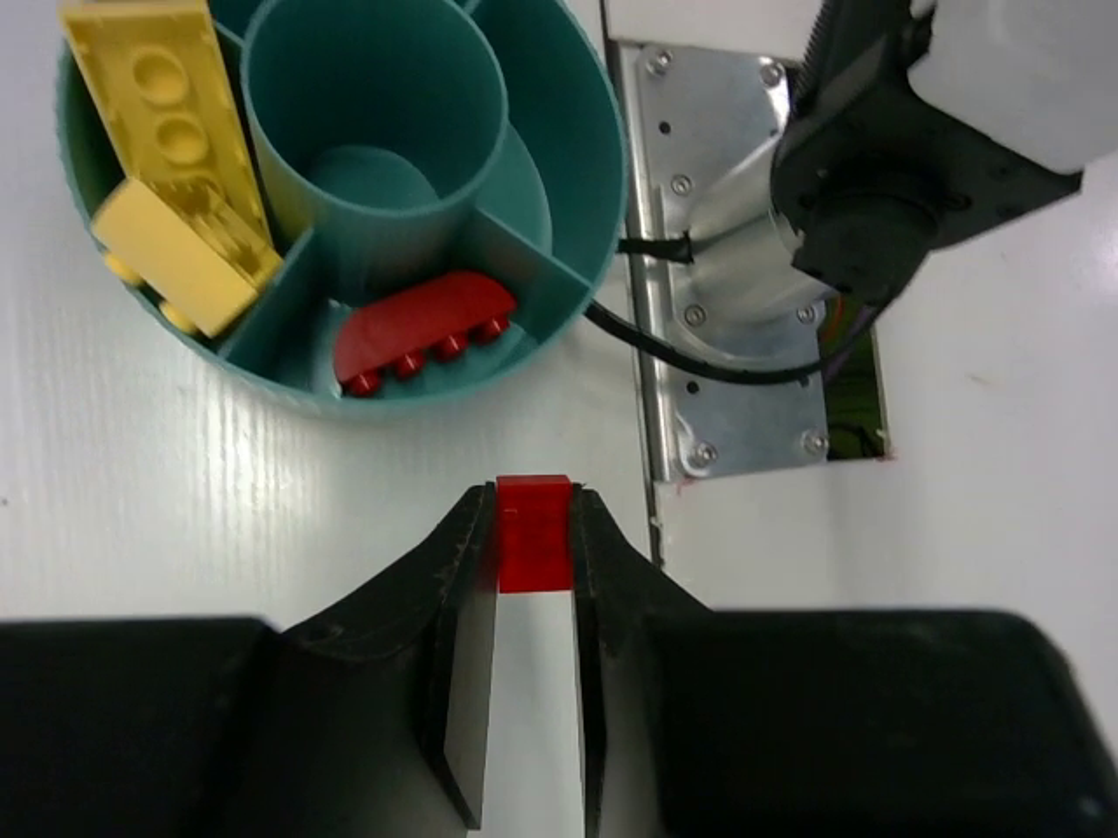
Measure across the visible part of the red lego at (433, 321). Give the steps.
True span ≈ 6.1 cm
Edge pixels: (333, 366), (506, 290)
Span in pixels = √((506 − 333)² + (366 − 290)²) = 189 px
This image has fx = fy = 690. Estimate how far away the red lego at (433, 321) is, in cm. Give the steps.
Distance from the camera = focal length × true span ÷ span in pixels = 690 × 6.1 ÷ 189 = 22.3 cm
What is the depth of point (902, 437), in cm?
34.9
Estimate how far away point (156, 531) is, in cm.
24.3
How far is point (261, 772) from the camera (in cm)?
3.7
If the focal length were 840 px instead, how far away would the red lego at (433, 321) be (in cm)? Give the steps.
Distance from the camera = focal length × true span ÷ span in pixels = 840 × 6.1 ÷ 189 = 27.1 cm
